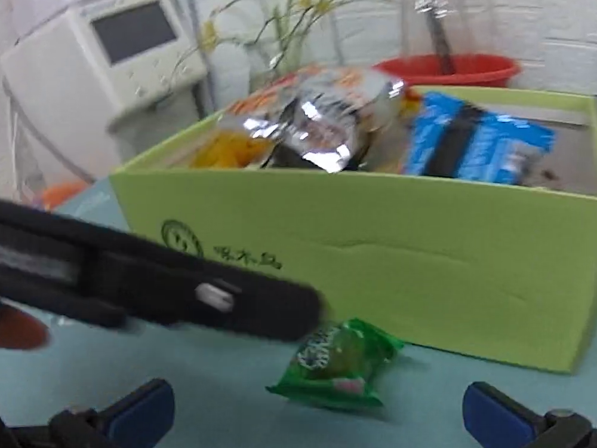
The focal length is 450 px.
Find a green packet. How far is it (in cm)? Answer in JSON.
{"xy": [333, 368], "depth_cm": 18.0}
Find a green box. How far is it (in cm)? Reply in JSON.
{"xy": [492, 271], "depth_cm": 17.6}
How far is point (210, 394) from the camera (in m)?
0.217
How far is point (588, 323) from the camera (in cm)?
16.7
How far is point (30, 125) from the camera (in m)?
0.809
